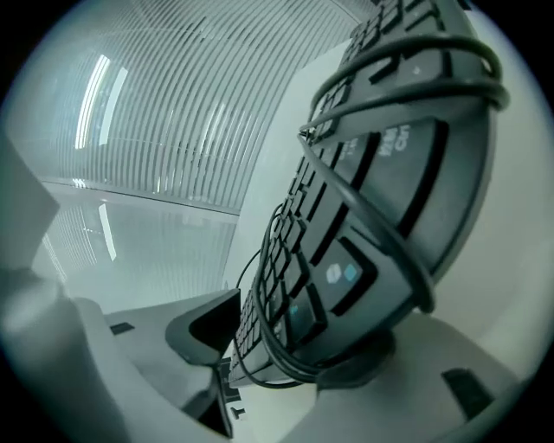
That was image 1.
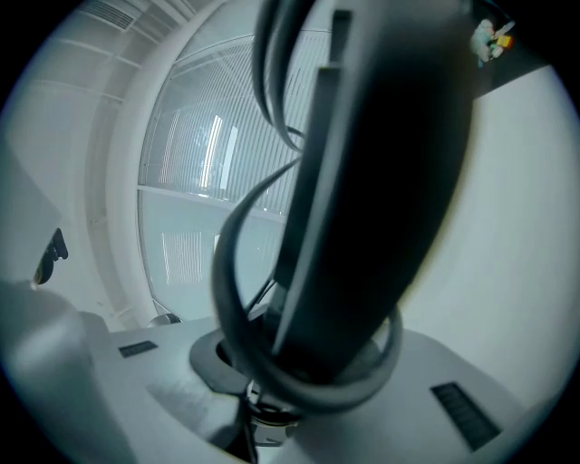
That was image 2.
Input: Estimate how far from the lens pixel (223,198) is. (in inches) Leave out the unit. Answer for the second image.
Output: 23.1
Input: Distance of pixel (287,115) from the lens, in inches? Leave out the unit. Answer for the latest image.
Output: 17.6
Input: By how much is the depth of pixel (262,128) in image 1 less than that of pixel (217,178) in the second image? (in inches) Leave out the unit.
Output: 9.4
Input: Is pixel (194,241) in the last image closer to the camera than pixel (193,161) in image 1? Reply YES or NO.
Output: NO
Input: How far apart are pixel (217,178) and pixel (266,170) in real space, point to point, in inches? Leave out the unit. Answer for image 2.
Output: 9.8
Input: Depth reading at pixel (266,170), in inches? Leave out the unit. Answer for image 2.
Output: 20.5
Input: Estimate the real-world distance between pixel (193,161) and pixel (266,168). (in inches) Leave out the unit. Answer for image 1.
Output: 8.7
